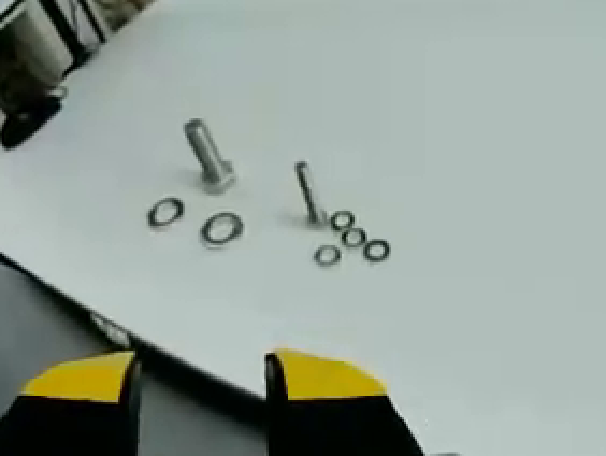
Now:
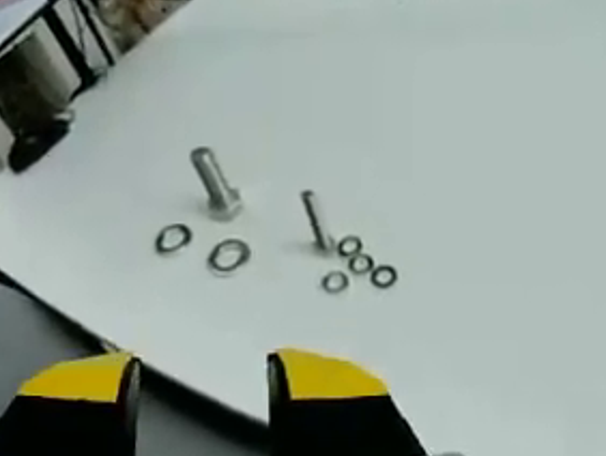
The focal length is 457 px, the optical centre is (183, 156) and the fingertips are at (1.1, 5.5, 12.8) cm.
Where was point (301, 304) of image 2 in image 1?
[294, 278]
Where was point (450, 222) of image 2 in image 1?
[441, 198]
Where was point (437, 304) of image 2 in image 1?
[427, 280]
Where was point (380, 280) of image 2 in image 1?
[372, 253]
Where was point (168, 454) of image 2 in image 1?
[162, 432]
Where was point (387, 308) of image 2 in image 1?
[380, 282]
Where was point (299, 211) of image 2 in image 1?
[293, 184]
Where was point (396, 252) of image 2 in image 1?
[387, 227]
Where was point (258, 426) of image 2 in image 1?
[253, 401]
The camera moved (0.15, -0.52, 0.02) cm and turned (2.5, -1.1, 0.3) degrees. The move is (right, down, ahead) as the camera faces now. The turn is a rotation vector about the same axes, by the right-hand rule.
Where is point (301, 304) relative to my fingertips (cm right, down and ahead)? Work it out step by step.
Match in image 1: (294, 278)
Lens distortion: small
With the camera's turn undone = (294, 278) rotated by (-2.5, 1.1, -0.3) degrees = (306, 300)
Disparity in x = 306 - 301 = 5 px, too small to triangulate
Depth ~ 30.2 cm
Right of the camera ~ 8.4 cm
Down from the camera ~ 10.4 cm
Offset = (right, down, depth) - fingertips = (8.4, 10.4, 30.2) - (1.1, 5.5, 12.8) = (7.3, 4.9, 17.4) cm
Between the fingers? no
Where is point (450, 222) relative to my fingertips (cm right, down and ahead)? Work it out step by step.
Match in image 1: (441, 198)
Lens distortion: too large to triangulate
Depth ~ 29.5 cm
Right of the camera ~ 19.8 cm
Down from the camera ~ 4.9 cm
Offset = (right, down, depth) - fingertips = (19.8, 4.9, 29.5) - (1.1, 5.5, 12.8) = (18.7, -0.6, 16.7) cm
Between the fingers? no
